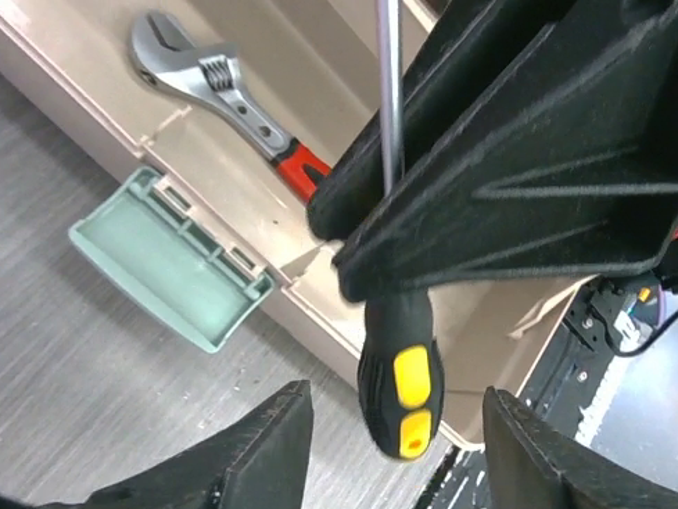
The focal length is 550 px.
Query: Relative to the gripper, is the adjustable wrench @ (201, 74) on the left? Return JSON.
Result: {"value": true}
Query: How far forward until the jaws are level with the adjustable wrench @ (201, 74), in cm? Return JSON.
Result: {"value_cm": 29.0}
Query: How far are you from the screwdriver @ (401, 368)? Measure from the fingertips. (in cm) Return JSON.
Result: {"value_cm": 0.8}
